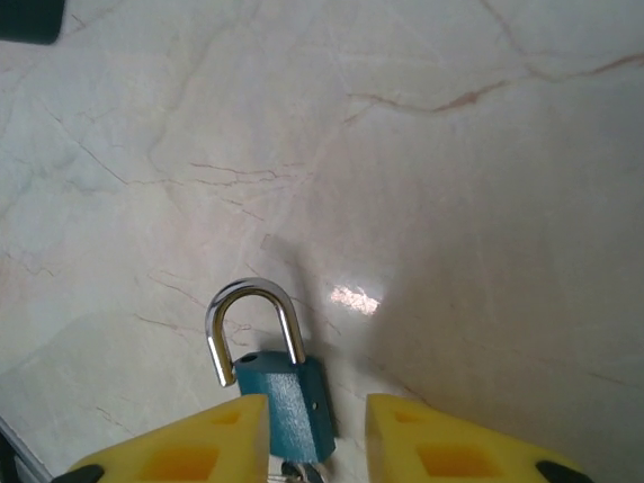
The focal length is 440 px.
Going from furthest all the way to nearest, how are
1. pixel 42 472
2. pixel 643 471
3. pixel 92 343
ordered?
pixel 42 472 > pixel 92 343 > pixel 643 471

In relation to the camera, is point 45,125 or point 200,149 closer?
point 200,149

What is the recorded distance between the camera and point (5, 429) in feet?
1.058

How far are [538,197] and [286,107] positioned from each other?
0.181 feet

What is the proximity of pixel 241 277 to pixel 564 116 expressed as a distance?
0.276ft

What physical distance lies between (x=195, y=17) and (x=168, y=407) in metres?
0.132

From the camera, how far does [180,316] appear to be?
14.3cm

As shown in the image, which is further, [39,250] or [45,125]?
[39,250]

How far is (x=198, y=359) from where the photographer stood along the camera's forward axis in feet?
0.468

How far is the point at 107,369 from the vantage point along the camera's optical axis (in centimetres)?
18.7

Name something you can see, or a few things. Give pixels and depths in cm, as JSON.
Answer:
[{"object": "key", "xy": [297, 482], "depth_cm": 11.7}]

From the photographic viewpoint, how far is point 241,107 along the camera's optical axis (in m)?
0.107

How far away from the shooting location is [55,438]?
256mm

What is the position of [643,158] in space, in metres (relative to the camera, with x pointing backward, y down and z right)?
(-0.064, -0.012, 0.045)

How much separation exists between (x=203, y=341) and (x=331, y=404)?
0.049 metres

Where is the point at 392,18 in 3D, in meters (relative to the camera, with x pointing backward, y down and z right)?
(-0.080, -0.040, 0.013)

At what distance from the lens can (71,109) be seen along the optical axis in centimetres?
15.5

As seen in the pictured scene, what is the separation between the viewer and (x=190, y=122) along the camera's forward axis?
0.118m
